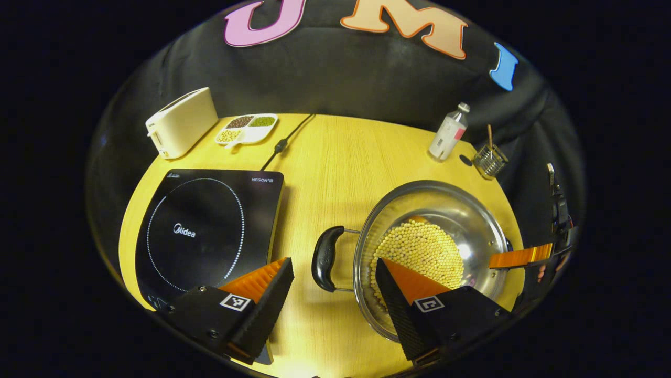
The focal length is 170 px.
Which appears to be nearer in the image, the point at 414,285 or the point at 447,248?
the point at 414,285

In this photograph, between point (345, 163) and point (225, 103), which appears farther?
point (225, 103)

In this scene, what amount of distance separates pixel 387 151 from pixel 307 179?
209 mm

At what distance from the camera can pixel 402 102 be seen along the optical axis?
0.39m

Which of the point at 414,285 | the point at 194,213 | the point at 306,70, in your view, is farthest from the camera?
the point at 306,70

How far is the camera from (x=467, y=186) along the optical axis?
0.34 meters

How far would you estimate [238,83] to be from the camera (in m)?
0.33

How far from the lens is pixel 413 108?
40.4cm

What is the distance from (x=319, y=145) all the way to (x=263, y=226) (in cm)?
25.2

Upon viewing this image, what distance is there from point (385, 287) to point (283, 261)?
9.0 cm

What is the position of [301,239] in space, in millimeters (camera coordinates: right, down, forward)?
(-50, 77, 232)

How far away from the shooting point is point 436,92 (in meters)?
0.33

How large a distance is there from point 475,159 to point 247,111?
2.494ft

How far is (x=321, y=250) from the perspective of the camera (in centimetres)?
15.4

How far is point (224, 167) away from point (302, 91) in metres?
0.31

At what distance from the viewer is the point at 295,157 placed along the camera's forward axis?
33.5 cm

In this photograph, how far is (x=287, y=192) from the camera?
0.915 ft

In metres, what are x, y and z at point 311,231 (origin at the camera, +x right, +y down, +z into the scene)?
(-0.035, 0.066, 0.241)

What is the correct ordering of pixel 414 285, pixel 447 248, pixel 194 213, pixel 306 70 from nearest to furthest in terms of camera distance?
pixel 414 285 < pixel 194 213 < pixel 447 248 < pixel 306 70

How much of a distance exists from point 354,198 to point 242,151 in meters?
0.27

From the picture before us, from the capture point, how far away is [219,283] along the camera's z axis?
129 millimetres

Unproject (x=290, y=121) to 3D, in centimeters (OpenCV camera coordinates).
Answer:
(-12.6, -22.6, 41.9)

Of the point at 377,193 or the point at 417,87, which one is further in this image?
the point at 417,87
